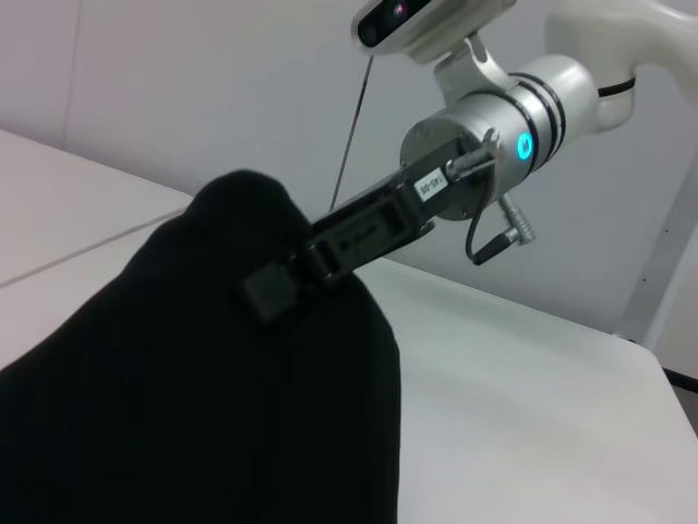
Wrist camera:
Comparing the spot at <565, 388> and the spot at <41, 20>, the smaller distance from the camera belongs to the spot at <565, 388>.
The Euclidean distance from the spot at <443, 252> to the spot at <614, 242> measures 0.202 meters.
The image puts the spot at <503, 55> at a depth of 0.772 meters.
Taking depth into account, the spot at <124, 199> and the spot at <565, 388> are 0.520 meters apart.
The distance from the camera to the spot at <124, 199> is 0.773 meters.
